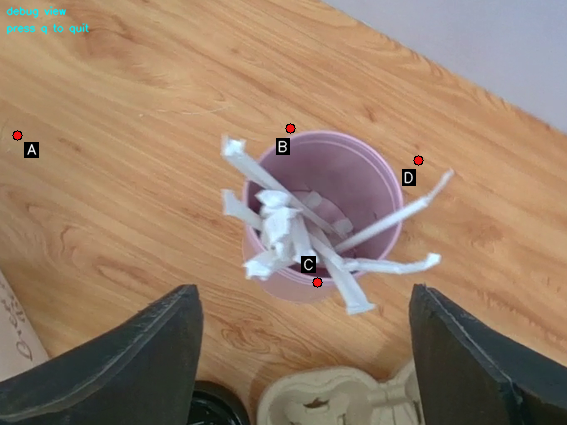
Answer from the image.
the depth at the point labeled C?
Around 35.0 cm.
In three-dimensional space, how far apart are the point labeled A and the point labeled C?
It comes to 33.3 cm.
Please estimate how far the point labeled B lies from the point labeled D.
13.2 cm
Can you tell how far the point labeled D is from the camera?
About 53.5 cm.
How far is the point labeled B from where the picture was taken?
53.3 cm from the camera.
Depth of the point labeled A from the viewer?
Somewhere near 51.0 cm.
